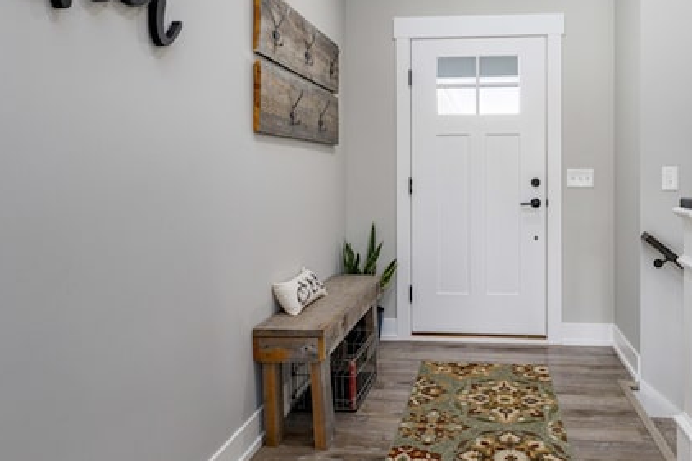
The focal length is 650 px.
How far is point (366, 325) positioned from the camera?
3.56 m

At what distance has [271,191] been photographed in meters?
2.79

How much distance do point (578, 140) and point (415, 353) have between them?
166 cm

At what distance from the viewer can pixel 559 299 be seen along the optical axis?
162 inches

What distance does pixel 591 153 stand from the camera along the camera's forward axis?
13.1 ft

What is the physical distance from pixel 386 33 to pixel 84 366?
10.7ft

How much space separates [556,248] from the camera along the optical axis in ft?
13.4

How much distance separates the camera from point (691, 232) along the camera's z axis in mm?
2110

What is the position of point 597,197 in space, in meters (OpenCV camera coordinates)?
(1.57, -0.21, 4.03)

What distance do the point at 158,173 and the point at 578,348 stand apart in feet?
10.1

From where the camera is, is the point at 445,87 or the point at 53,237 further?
the point at 445,87

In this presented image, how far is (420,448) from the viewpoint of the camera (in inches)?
103

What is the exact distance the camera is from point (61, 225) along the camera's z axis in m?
1.41

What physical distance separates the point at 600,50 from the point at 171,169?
3.07m

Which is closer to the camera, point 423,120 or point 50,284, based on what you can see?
point 50,284

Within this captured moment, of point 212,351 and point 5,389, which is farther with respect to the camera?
point 212,351

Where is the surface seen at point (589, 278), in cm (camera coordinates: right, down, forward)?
(153, 30, 408)

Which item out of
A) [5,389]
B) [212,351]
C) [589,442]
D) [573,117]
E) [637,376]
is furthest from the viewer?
[573,117]

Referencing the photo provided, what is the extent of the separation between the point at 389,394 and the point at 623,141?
191cm

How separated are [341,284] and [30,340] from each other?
2.26 meters

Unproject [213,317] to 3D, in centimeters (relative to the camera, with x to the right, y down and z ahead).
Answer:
(-44, 29, 222)

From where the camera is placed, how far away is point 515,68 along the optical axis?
4073 mm

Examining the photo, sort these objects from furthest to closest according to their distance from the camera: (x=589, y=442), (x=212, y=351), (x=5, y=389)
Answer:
1. (x=589, y=442)
2. (x=212, y=351)
3. (x=5, y=389)
